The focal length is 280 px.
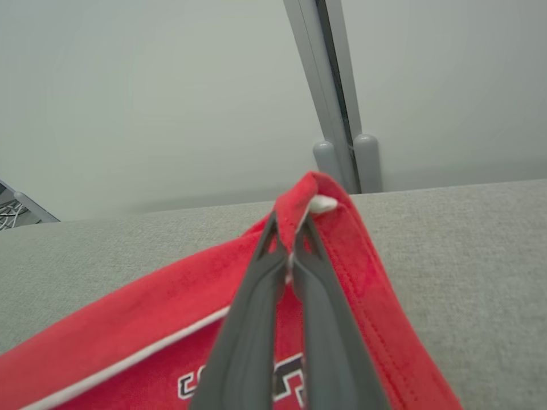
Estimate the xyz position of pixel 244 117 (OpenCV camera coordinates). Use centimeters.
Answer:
(-4.6, -14.2, 45.3)

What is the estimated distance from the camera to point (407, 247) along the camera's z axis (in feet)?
0.561

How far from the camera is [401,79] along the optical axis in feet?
1.158

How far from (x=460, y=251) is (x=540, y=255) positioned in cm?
3.9

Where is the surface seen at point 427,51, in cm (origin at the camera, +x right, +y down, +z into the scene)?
(18.7, -18.8, 32.0)

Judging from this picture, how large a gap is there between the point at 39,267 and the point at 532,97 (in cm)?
61.5

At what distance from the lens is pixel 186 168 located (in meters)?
0.576

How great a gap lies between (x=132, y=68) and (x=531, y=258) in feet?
1.708

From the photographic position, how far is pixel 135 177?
25.18 inches

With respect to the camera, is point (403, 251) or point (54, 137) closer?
point (403, 251)

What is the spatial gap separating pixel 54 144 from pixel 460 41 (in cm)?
75.9

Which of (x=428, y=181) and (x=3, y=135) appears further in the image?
(x=3, y=135)

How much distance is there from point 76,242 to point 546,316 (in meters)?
0.401

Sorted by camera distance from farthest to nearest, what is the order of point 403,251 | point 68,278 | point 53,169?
point 53,169
point 68,278
point 403,251

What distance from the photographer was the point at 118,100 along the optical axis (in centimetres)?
48.6

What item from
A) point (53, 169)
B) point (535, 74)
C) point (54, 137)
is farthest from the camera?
point (53, 169)

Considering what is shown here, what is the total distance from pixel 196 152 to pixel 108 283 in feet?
1.110

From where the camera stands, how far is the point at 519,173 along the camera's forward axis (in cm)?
41.1

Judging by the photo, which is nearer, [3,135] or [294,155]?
[294,155]

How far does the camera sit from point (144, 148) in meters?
0.563

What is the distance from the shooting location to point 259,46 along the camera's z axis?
36.5 cm

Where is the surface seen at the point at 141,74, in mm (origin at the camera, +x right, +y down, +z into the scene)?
(-205, -203, 438)

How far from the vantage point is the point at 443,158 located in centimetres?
42.3
